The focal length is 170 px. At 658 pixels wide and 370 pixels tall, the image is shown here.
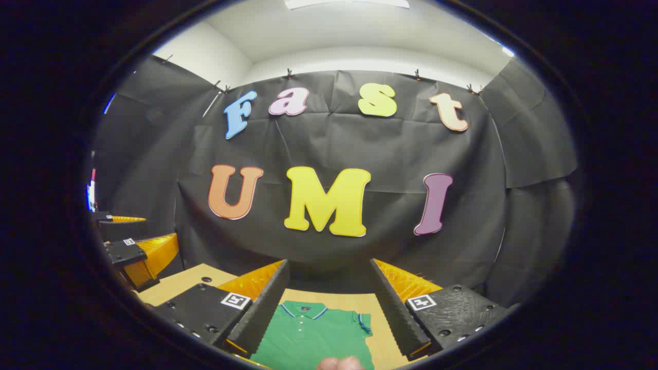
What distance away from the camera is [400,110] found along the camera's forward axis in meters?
0.747

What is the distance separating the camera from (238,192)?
71.1cm

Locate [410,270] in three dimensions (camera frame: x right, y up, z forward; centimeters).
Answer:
(37.8, -43.3, 61.6)

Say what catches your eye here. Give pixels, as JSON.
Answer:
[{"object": "green shirt", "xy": [316, 336]}]

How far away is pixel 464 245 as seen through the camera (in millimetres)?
553

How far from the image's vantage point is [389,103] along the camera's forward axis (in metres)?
0.761

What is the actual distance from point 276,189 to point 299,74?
937mm

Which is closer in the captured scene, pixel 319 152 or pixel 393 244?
pixel 393 244

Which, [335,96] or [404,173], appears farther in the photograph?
[335,96]

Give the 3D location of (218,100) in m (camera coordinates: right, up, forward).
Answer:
(-0.878, 0.791, 0.885)

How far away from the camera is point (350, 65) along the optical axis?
882mm

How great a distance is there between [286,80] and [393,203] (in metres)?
1.118

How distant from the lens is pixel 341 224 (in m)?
0.654

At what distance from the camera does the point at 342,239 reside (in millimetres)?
651

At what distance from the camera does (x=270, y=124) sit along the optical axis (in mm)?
805

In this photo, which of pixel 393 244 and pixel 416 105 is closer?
pixel 393 244

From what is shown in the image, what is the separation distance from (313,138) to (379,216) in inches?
19.67

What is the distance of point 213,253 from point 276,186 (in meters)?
0.605
